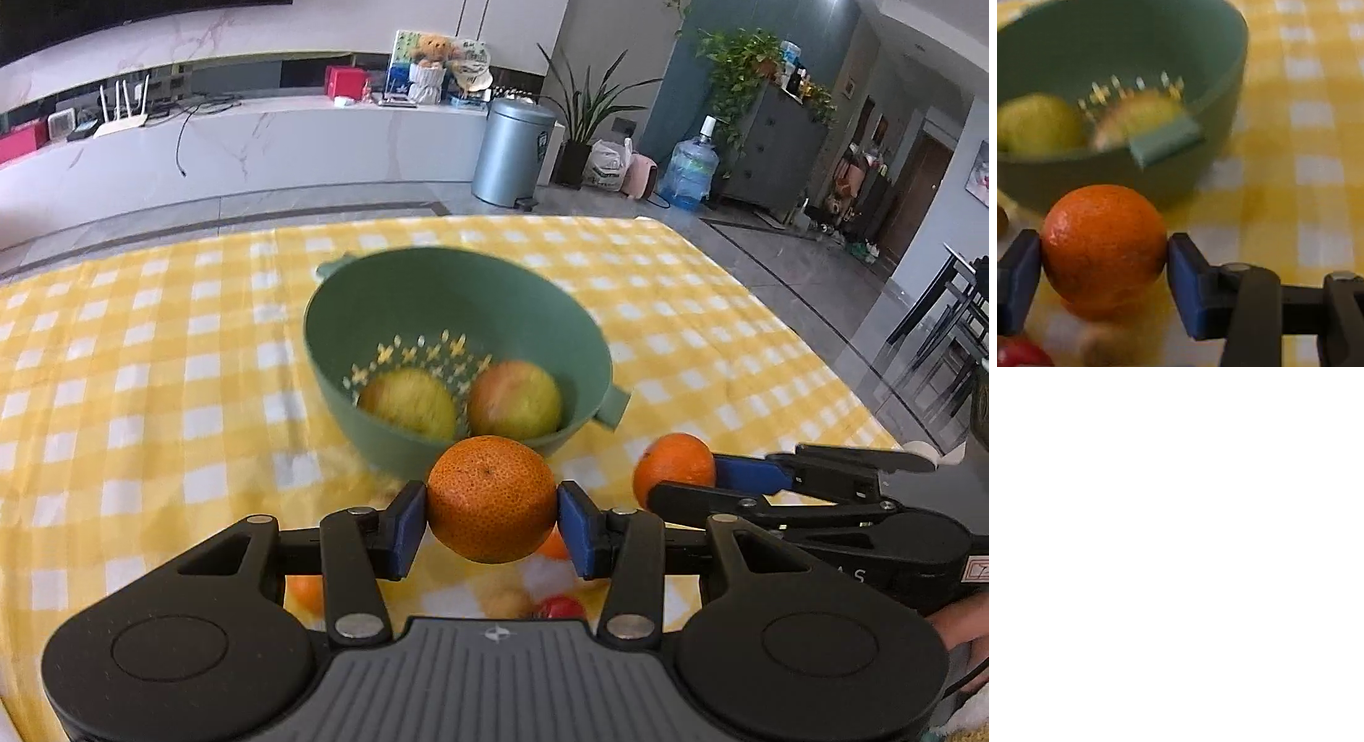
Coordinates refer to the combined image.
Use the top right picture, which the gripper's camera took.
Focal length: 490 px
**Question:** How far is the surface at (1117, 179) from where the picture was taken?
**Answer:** Approximately 23.3 centimeters.

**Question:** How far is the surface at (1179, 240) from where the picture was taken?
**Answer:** Approximately 14.0 centimeters.

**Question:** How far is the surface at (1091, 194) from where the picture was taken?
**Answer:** Approximately 14.1 centimeters.

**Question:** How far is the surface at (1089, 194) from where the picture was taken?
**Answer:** Approximately 14.1 centimeters.

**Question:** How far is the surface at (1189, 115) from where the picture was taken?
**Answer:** Approximately 22.1 centimeters.

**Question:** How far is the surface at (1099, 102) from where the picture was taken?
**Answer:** Approximately 38.3 centimeters.

